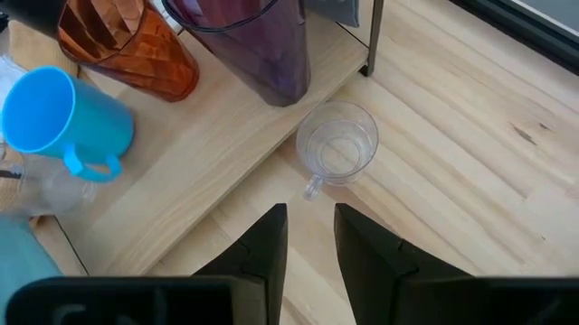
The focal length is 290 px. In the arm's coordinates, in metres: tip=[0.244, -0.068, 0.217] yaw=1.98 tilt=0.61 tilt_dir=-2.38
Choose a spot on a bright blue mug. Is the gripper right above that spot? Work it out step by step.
Bright blue mug: at (59, 116)
Spot straight below the gripper: (344, 222)
Error right in the picture ≈ -0.296 m
Error up in the picture ≈ 0.111 m
Picture right, in the arm's axes = (cos(yaw), sin(yaw)) = (cos(1.98), sin(1.98)) = (-0.398, 0.917)
Picture up, in the arm's axes = (-sin(yaw), cos(yaw)) = (-0.917, -0.398)
Move = error right · picture right + error up · picture up = -0.296 · (-0.398, 0.917) + 0.111 · (-0.917, -0.398) = (0.016, -0.316) m
Goal = tip + move = (0.244, -0.068) + (0.016, -0.316) = (0.260, -0.384) m
Distance to move = √(0.016² + (-0.316)²) = 0.316 m
Lined up (within 0.02 m)? 0.316 ≥ 0.02, so no
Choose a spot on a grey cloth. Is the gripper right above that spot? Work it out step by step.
Grey cloth: at (345, 14)
Spot straight below the gripper: (344, 222)
Error right in the picture ≈ 0.011 m
Error up in the picture ≈ 0.204 m
Picture right, in the arm's axes = (cos(yaw), sin(yaw)) = (cos(1.98), sin(1.98)) = (-0.398, 0.917)
Picture up, in the arm's axes = (-sin(yaw), cos(yaw)) = (-0.917, -0.398)
Move = error right · picture right + error up · picture up = 0.011 · (-0.398, 0.917) + 0.204 · (-0.917, -0.398) = (-0.191, -0.071) m
Goal = tip + move = (0.244, -0.068) + (-0.191, -0.071) = (0.053, -0.139) m
Distance to move = √((-0.191)² + (-0.071)²) = 0.204 m
Lined up (within 0.02 m)? 0.204 ≥ 0.02, so no
